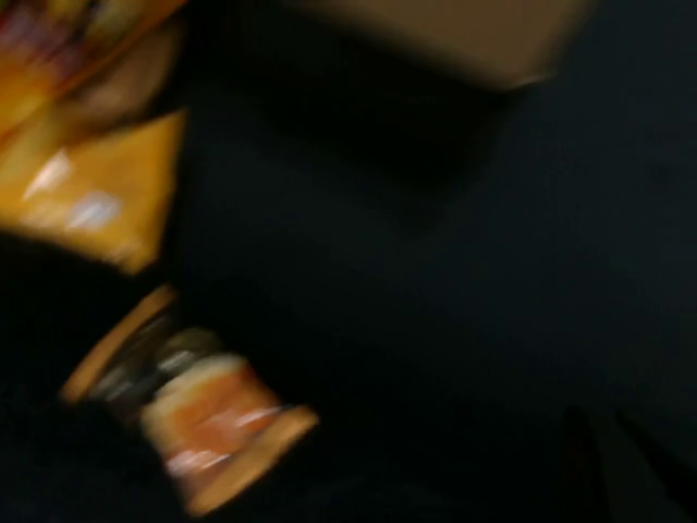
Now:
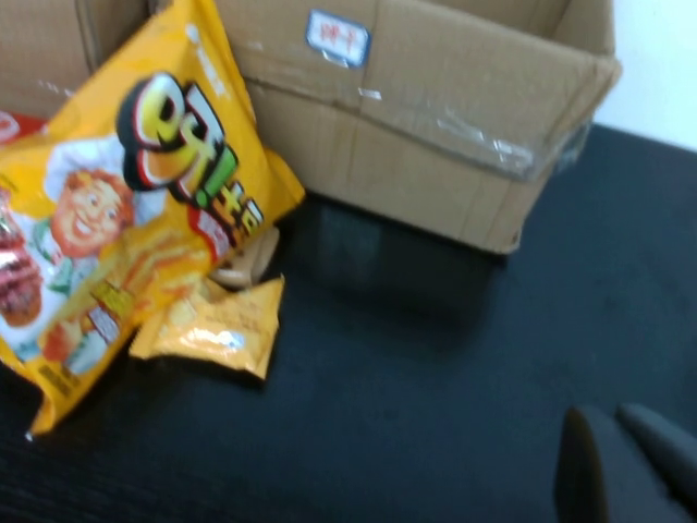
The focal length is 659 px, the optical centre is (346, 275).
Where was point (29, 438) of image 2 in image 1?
out of view
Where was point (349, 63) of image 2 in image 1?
out of view
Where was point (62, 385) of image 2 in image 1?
out of view
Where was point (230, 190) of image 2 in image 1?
out of view
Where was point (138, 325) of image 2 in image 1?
out of view
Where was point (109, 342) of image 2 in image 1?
out of view
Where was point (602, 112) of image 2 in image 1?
out of view
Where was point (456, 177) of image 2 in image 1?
out of view
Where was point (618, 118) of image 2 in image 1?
out of view
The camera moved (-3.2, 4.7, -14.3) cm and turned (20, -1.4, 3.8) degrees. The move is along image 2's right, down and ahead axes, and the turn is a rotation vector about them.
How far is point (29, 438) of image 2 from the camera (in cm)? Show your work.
Same point in image 1: out of view, so can't triangulate
Depth ≈ 37.8 cm
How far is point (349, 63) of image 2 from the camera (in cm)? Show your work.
Same point in image 1: out of view, so can't triangulate
Depth ≈ 40.4 cm
